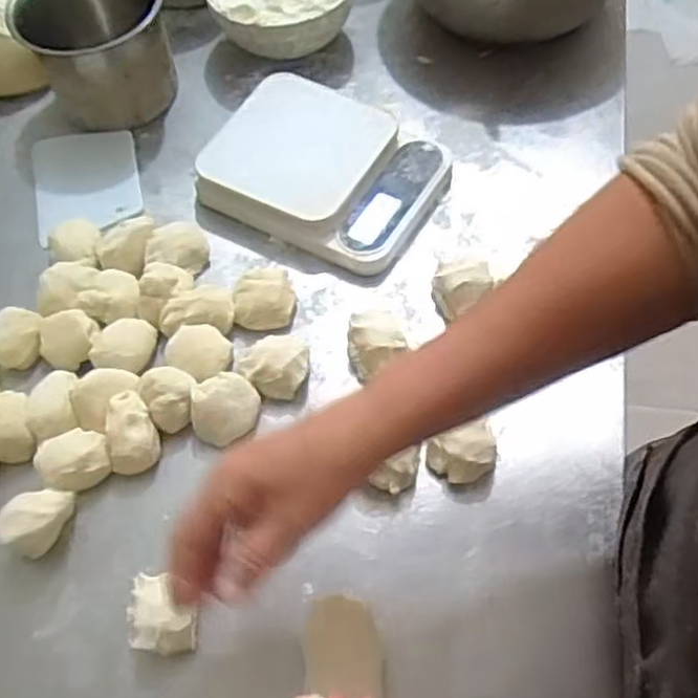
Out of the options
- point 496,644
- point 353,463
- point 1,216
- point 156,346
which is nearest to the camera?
point 353,463

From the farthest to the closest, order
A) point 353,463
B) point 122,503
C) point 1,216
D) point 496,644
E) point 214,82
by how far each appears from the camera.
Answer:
point 214,82 → point 1,216 → point 122,503 → point 496,644 → point 353,463

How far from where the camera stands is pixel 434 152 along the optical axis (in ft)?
2.198

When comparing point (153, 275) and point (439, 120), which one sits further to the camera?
point (439, 120)

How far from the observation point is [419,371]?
1.186 feet

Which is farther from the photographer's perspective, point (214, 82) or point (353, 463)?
point (214, 82)

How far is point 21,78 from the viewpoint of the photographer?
782 millimetres

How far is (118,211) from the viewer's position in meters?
0.691

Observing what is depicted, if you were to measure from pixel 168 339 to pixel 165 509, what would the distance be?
134 millimetres

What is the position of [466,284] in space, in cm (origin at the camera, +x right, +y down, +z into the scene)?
(9.2, -4.8, 57.7)

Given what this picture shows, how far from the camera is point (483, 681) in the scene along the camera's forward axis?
460mm

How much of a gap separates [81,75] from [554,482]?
21.13 inches

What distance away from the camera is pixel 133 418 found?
1.746 ft

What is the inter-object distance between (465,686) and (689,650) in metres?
0.201

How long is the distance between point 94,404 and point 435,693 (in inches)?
12.35

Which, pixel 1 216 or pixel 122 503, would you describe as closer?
pixel 122 503

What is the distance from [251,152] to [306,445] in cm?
38.3

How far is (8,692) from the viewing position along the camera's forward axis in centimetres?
47.4

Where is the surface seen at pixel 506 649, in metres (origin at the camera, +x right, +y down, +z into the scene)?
(0.105, 0.199, 0.470)

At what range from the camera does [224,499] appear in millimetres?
375

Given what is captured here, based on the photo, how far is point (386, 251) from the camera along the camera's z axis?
0.613 meters

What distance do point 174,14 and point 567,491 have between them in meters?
0.645

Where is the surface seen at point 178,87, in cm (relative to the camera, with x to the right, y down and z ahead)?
(-16.7, -25.5, 76.7)
